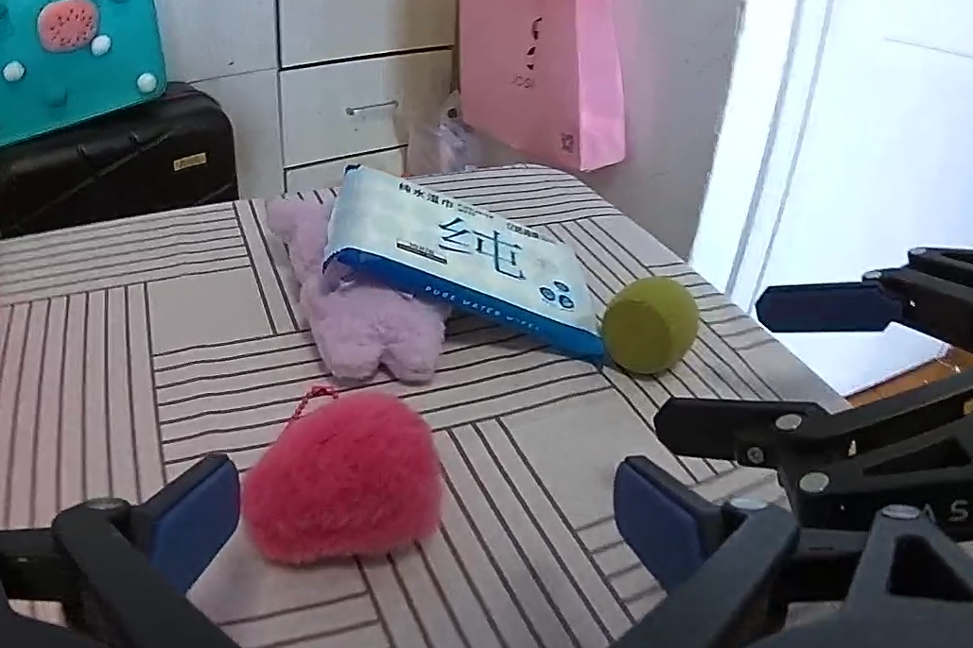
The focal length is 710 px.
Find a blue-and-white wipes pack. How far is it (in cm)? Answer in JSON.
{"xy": [464, 268], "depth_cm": 28.8}
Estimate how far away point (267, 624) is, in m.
0.19
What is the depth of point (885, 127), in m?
0.86
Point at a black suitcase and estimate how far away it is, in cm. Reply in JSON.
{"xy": [114, 174], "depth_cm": 85.2}
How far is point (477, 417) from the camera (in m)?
0.27
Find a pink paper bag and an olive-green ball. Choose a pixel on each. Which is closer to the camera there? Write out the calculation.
Pink paper bag: pixel (540, 70), depth ≈ 93.1 cm
Olive-green ball: pixel (649, 325), depth ≈ 27.8 cm
Depths: 27.8 < 93.1
Answer: olive-green ball
